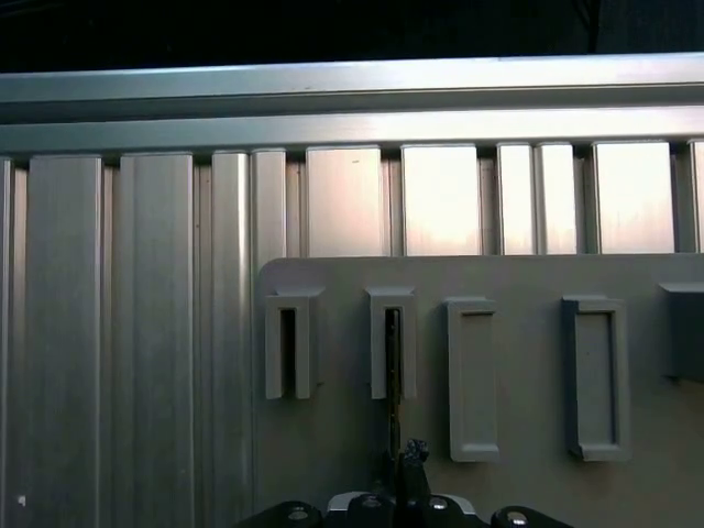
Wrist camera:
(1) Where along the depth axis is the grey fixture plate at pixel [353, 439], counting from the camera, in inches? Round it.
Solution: 7in
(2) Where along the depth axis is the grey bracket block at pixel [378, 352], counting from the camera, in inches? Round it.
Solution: 6in
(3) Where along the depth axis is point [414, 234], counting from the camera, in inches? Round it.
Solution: 7in
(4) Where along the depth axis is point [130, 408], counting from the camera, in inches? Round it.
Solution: 7in
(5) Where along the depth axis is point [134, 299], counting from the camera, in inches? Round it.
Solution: 7in
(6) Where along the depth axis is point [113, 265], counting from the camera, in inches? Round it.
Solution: 7in
